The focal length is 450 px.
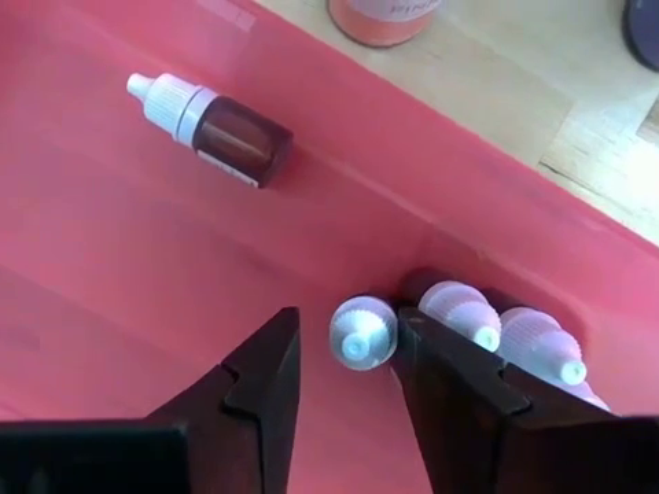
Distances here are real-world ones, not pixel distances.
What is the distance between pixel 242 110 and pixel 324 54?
34mm

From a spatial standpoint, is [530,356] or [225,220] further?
[225,220]

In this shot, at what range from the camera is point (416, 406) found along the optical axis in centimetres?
9.1

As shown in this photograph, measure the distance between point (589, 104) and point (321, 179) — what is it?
3.49 inches

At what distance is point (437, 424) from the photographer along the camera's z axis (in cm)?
8.1

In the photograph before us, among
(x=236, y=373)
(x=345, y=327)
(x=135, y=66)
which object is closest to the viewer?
(x=236, y=373)

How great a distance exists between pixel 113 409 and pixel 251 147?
100 millimetres

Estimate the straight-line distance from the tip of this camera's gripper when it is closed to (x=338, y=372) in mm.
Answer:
49

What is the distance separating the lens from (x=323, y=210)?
5.64 inches

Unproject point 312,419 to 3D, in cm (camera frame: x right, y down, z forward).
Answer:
(-0.6, 6.0, 15.4)

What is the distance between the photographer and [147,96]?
123 mm

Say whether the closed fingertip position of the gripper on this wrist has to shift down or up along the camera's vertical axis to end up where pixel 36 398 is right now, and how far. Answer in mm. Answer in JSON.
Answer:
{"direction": "down", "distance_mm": 32}

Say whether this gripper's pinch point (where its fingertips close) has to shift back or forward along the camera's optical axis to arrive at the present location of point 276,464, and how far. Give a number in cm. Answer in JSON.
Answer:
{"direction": "back", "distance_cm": 3.6}

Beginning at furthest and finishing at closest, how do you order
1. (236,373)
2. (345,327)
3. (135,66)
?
(135,66)
(345,327)
(236,373)

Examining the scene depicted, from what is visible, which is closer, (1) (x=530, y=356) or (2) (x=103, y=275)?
(1) (x=530, y=356)

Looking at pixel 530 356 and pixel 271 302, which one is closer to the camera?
pixel 530 356

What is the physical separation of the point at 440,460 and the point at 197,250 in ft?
0.315

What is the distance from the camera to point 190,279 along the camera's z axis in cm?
14.4

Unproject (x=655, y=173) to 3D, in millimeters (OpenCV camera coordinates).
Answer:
(106, -24, 148)

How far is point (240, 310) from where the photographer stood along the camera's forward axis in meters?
0.146

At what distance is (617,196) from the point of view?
148 millimetres

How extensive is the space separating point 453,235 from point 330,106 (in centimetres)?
5.7

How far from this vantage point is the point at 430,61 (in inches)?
5.52

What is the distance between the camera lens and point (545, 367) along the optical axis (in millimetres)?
104

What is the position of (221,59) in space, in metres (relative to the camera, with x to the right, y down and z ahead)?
(-0.033, -0.058, 0.136)

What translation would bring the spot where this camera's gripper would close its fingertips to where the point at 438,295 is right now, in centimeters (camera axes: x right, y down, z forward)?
(2.2, -0.7, 0.6)
